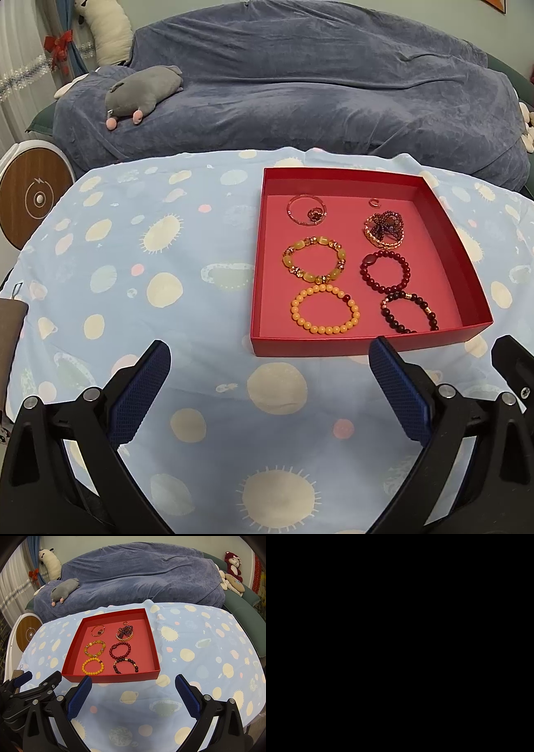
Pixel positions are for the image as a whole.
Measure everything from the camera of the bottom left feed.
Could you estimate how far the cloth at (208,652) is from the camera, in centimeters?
25.9 centimeters
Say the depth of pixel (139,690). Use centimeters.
22.3 centimeters
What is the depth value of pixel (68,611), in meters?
0.855 meters
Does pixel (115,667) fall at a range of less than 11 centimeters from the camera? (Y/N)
N
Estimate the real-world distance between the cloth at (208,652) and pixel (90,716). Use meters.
0.369 meters
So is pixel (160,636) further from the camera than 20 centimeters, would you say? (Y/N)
Y
